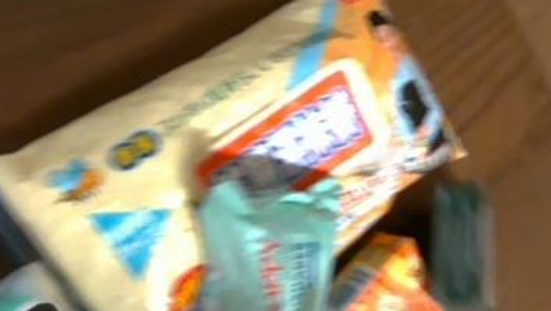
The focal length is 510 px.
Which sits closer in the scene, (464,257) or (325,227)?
(325,227)

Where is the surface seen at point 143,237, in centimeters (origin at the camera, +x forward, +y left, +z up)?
(20.8, 5.3, -3.3)

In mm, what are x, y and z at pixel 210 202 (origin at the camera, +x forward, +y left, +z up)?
(198, 25, -18)

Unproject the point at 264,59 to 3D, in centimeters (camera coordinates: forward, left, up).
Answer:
(22.7, 0.4, 4.3)

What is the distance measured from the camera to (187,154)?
21.4 cm

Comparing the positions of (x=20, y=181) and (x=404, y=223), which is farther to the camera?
(x=404, y=223)

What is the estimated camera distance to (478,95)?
340 millimetres

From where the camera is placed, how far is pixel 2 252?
8.42 inches

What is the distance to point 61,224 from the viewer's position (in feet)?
0.641

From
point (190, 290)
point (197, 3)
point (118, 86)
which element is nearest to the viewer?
point (190, 290)

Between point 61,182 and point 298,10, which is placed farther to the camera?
point 298,10

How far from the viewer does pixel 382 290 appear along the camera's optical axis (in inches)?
9.82

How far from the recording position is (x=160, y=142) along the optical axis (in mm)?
211

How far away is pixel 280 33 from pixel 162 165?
0.081m

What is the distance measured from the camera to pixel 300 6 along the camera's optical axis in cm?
24.4

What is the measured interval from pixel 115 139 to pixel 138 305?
0.224 feet

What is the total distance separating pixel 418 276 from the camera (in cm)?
26.1

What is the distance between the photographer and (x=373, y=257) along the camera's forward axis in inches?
10.16

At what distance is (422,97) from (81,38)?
168mm

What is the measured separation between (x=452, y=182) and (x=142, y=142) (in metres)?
0.202

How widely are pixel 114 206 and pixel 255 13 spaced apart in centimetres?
13.2

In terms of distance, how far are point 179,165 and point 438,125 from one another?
13.4cm

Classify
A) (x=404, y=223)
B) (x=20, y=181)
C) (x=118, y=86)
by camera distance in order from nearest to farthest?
(x=20, y=181) < (x=118, y=86) < (x=404, y=223)
